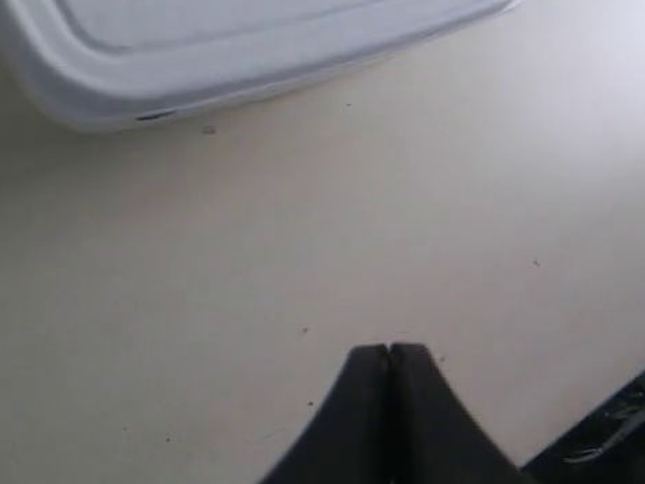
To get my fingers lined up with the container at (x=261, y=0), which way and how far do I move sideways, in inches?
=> 1.5 inches left
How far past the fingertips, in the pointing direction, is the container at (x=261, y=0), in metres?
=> about 0.114 metres
